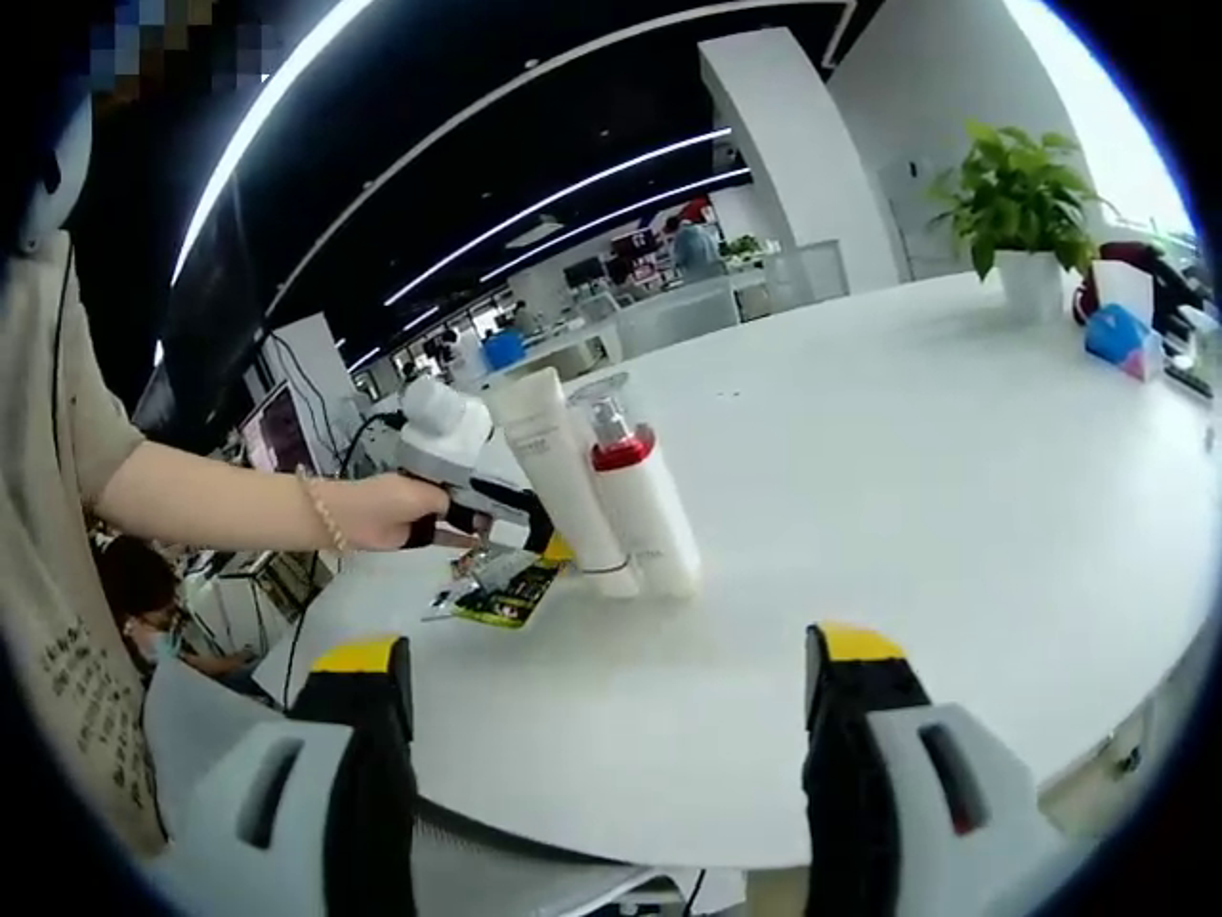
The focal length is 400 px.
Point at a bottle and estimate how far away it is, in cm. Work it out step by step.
Pixel: (634, 486)
Edges: (603, 504), (673, 477)
Span in the image = √((673 − 603)² + (504 − 477)²) = 75 px
Physical span ≈ 4.7 cm
Distance = focal length × physical span / span in the image = 400 × 4.7 / 75 = 25.1 cm
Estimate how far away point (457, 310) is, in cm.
501.1
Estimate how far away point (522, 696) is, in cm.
24.8
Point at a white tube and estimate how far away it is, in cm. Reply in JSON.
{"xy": [527, 409], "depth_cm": 25.6}
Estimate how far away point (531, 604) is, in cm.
34.1
